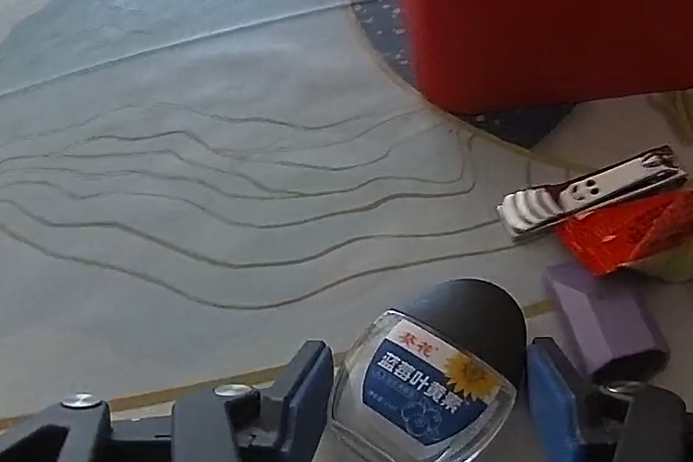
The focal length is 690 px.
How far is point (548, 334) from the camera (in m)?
0.17
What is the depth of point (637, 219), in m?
0.17
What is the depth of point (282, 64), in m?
0.24
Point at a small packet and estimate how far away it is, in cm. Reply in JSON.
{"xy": [674, 237], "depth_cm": 16.6}
